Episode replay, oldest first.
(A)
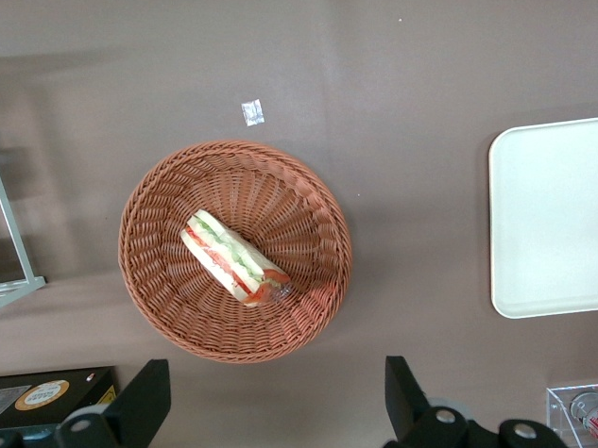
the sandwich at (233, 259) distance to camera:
41.5 centimeters
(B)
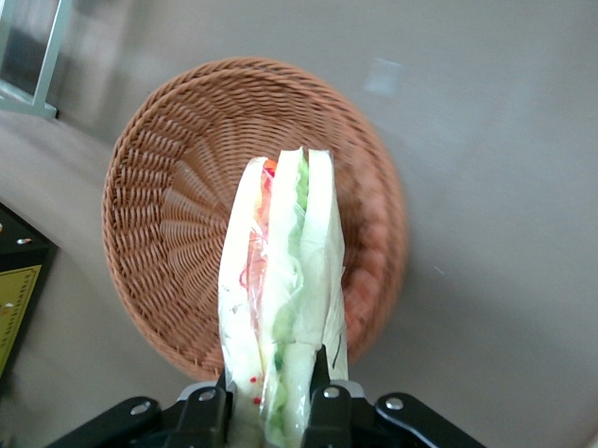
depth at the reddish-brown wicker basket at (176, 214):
38.7 centimeters
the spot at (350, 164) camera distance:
31.8 centimeters
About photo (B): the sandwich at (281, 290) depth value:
12.8 centimeters
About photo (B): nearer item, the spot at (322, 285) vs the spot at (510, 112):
The spot at (322, 285)
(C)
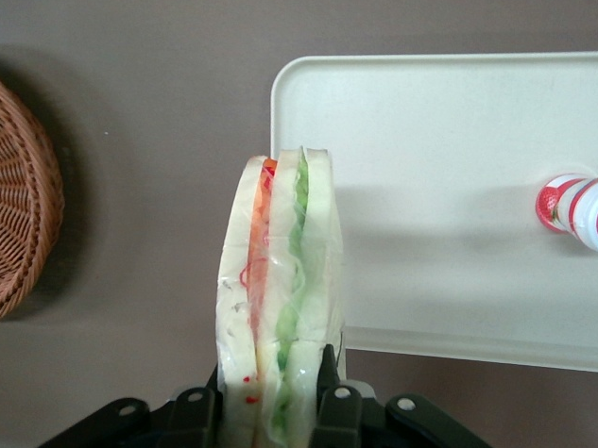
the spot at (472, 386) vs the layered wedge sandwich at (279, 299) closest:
The layered wedge sandwich at (279, 299)
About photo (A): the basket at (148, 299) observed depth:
49.0 centimeters
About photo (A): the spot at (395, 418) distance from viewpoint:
12.0 centimeters
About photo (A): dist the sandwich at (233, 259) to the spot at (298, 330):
14.6 centimeters
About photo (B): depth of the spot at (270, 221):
13.9 centimeters
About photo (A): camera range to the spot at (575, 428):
54.7 centimeters
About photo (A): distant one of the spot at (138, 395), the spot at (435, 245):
The spot at (435, 245)
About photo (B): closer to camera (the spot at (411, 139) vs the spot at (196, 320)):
The spot at (411, 139)
